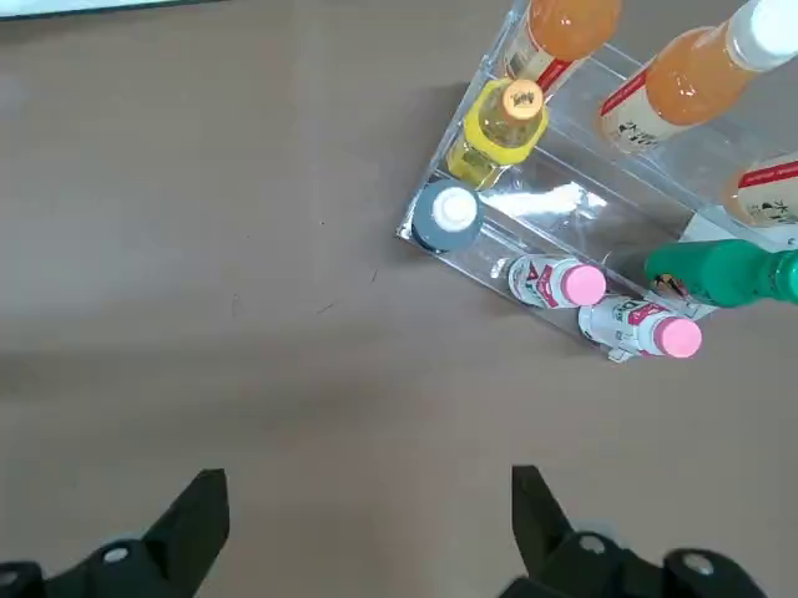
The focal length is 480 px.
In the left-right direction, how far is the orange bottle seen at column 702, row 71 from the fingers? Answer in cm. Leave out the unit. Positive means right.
20.1
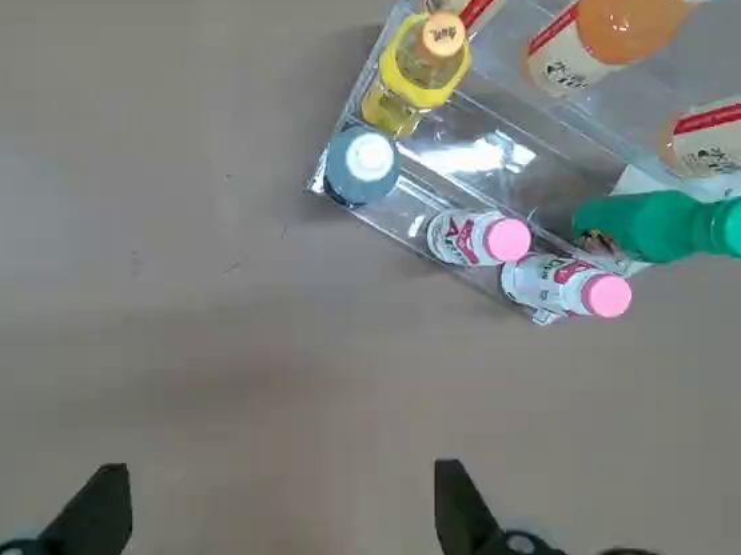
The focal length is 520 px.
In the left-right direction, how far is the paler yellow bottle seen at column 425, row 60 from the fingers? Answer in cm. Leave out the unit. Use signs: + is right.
8.2
